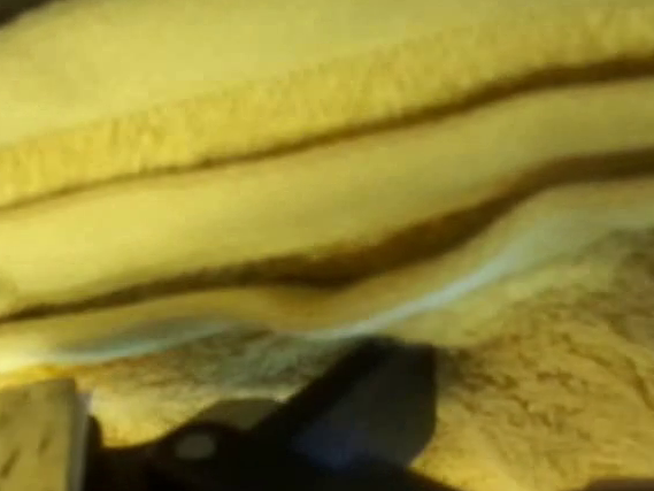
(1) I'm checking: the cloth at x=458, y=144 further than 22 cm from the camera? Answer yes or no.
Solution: no
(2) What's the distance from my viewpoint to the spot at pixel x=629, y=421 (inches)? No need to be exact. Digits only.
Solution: 5
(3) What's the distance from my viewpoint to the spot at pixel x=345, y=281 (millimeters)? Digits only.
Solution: 129
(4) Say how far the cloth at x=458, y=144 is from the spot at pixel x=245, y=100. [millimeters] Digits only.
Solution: 28
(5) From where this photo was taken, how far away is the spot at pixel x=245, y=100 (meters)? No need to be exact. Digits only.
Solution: 0.11
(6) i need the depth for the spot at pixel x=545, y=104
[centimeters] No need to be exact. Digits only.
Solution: 10
